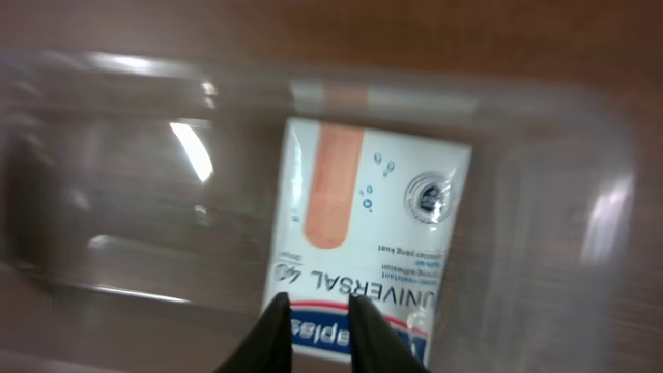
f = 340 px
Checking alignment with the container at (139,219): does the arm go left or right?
left
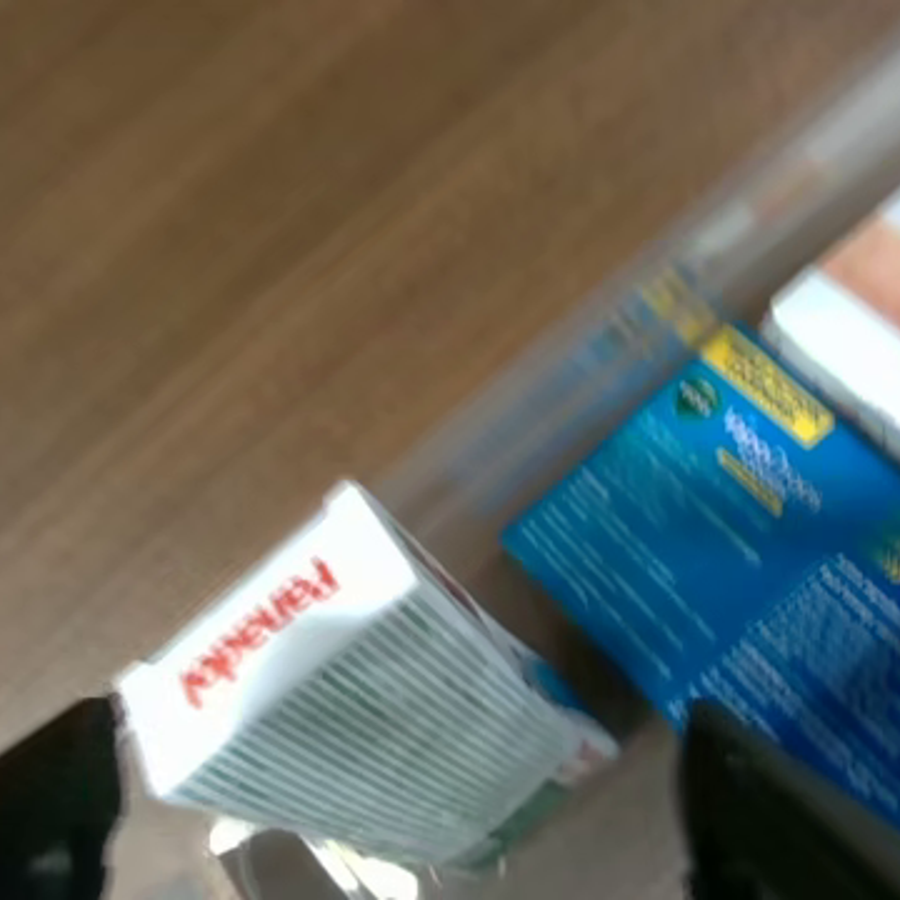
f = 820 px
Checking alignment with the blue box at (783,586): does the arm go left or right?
right
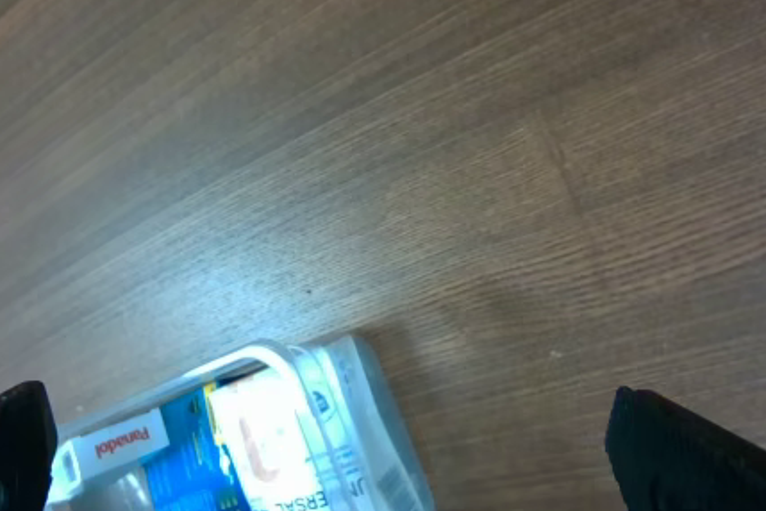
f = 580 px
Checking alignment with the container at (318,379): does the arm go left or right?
left
